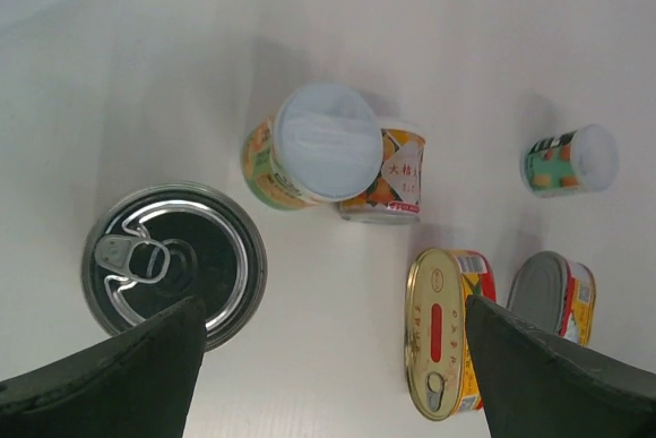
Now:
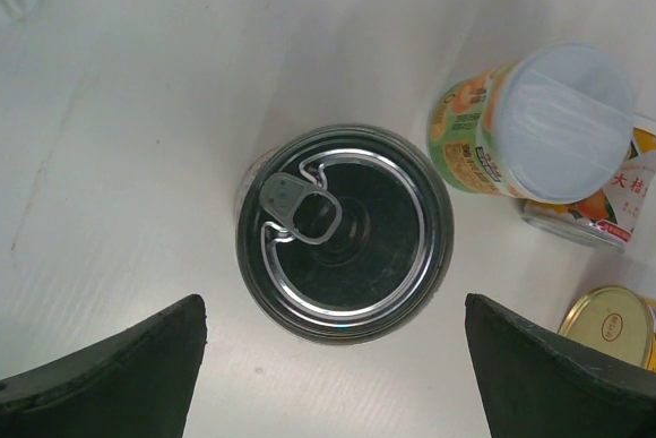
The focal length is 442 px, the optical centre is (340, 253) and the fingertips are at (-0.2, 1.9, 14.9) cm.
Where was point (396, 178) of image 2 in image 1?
[205, 214]
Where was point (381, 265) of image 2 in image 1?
[215, 283]
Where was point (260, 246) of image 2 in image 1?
[108, 296]
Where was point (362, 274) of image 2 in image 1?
[202, 294]
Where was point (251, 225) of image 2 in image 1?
[94, 282]
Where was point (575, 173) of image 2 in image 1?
[351, 174]
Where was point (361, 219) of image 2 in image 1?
[187, 253]
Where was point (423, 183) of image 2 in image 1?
[228, 213]
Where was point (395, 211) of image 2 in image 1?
[212, 239]
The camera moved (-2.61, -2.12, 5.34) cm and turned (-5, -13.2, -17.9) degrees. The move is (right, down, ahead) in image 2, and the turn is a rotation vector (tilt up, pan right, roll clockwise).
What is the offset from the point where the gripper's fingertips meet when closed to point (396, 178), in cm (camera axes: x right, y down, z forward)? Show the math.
In image 1: (205, 214)
Lens distortion: small
With the camera's turn undone = (205, 214) rotated by (5, 13.2, 17.9) degrees = (332, 154)
Parallax in x = 332 - 396 = -64 px
Pixels from centre = 332 - 340 = -8 px
Depth = (focal length * move right - pixels from centre * move ahead) / parallax = (442 * (-2.61) - (-8) * 5.34) / (-64) = (-1153.62 - (-42.72)) / (-64) = -1110.9 / (-64) = 17.4 cm
Right of the camera = (x - centre x) * depth / focal length = (396 - 340) * 17.4 / 442 = 2.2 cm
Down from the camera = (y - centre y) * depth / focal length = (178 - 253) * 17.4 / 442 = -3.0 cm
From the fingertips = (right, down, depth) - fingertips = (2.2, -3.0, 17.4) - (-0.2, 1.9, 14.9) = (2.4, -4.9, 2.5) cm
Between the fingers? no
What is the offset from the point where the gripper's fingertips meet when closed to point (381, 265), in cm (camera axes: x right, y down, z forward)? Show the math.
In image 1: (215, 283)
Lens distortion: small
With the camera's turn undone = (215, 283) rotated by (5, 13.2, 17.9) degrees = (321, 222)
Parallax in x = 321 - 381 = -60 px
Pixels from centre = 321 - 340 = -19 px
Depth = (focal length * move right - pixels from centre * move ahead) / parallax = (442 * (-2.61) - (-19) * 5.34) / (-60) = (-1153.62 - (-101.46)) / (-60) = -1052.16 / (-60) = 17.5 cm
Right of the camera = (x - centre x) * depth / focal length = (381 - 340) * 17.5 / 442 = 1.6 cm
Down from the camera = (y - centre y) * depth / focal length = (265 - 253) * 17.5 / 442 = 0.5 cm
From the fingertips = (right, down, depth) - fingertips = (1.6, 0.5, 17.5) - (-0.2, 1.9, 14.9) = (1.8, -1.4, 2.6) cm
Between the fingers? no
